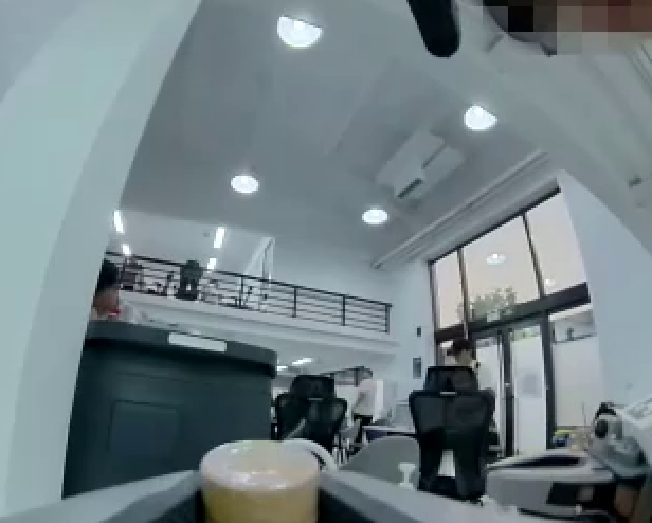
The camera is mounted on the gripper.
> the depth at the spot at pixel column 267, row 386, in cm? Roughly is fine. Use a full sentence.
In camera coordinates, the spot at pixel column 267, row 386 has a depth of 76 cm.
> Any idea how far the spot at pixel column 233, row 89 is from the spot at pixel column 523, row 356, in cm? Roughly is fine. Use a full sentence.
The vector from the spot at pixel column 233, row 89 to the spot at pixel column 523, row 356 has a length of 590 cm.
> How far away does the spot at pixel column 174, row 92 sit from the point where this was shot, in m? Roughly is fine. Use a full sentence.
From the viewpoint of this photo, the spot at pixel column 174, row 92 is 3.93 m away.
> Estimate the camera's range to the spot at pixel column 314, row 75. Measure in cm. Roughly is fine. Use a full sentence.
The spot at pixel column 314, row 75 appears at a camera distance of 404 cm.
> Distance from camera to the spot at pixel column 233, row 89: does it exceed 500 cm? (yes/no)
no
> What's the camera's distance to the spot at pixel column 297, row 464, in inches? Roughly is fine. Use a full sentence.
Seen from the camera, the spot at pixel column 297, row 464 lies at a depth of 3 in.
